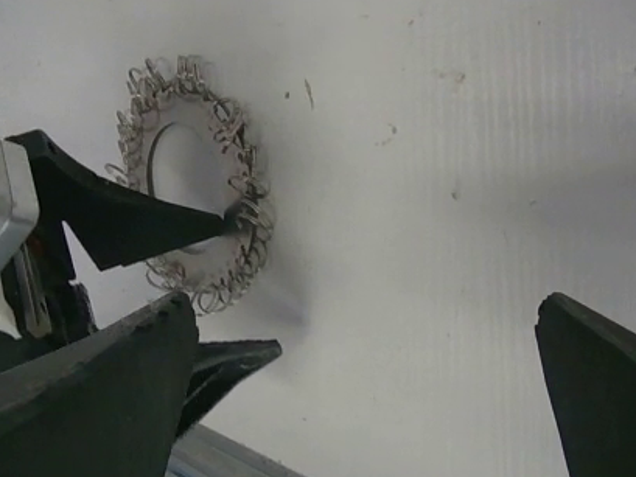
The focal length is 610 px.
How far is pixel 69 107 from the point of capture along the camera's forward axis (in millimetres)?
501

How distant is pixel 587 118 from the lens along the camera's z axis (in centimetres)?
21.4

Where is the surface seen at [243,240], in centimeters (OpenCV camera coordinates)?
(-4.4, 0.1, 37.2)

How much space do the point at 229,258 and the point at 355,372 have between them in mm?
111

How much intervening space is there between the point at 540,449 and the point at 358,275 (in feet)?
0.39

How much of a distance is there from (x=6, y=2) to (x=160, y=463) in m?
0.54

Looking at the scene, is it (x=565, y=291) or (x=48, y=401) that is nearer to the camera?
(x=48, y=401)

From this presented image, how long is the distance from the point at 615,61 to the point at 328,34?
0.14 metres

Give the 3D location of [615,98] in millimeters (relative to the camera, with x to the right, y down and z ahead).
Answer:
(106, -50, 205)

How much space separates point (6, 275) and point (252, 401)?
0.634ft

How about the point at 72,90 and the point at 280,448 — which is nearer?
the point at 280,448

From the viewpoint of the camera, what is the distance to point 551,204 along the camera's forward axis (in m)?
0.23

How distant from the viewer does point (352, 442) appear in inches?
13.50

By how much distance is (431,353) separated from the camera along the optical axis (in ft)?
0.95

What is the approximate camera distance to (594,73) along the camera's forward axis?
0.685ft

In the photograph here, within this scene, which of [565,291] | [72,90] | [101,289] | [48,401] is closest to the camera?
[48,401]

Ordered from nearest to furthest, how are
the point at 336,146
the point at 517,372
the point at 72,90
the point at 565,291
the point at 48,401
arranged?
the point at 48,401 → the point at 565,291 → the point at 517,372 → the point at 336,146 → the point at 72,90

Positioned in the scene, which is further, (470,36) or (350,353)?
(350,353)

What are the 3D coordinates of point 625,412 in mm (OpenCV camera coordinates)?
(50, 28, 94)

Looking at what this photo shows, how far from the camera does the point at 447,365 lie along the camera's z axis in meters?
0.28

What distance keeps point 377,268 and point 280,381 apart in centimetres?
11.7

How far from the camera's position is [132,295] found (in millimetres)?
492

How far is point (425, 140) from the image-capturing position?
0.27 metres
